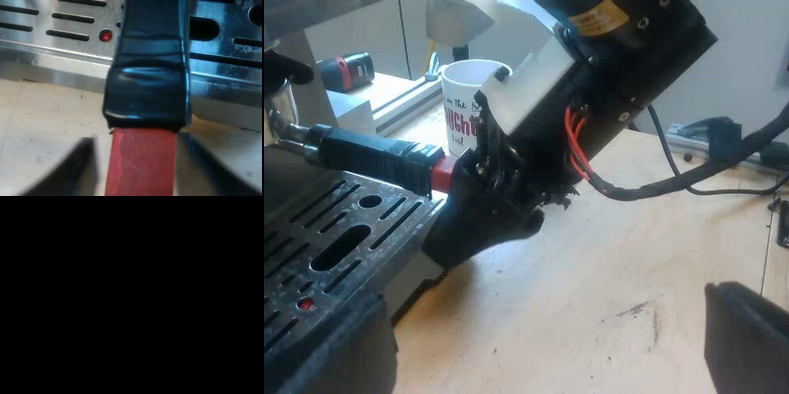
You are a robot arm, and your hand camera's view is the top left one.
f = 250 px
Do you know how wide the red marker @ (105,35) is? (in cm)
~1.0 centimetres.

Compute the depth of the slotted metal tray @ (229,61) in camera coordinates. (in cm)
~17.7 centimetres.

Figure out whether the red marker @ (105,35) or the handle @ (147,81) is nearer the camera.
The handle.

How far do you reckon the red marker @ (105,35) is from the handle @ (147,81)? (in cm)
~12.7 centimetres.

